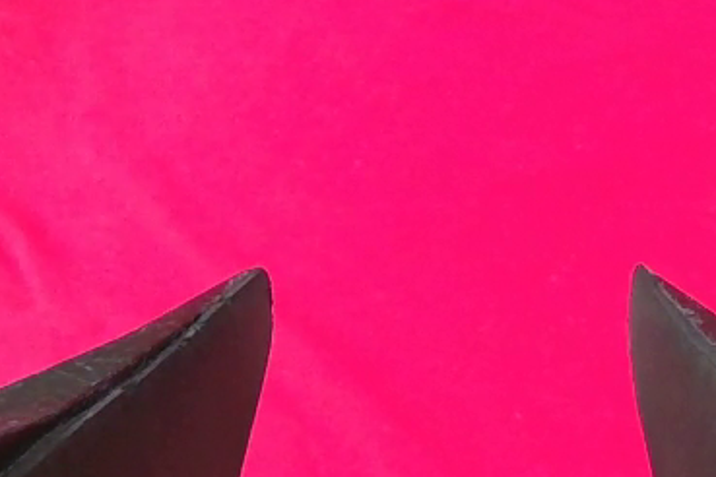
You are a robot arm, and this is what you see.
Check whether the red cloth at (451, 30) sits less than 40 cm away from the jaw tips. yep
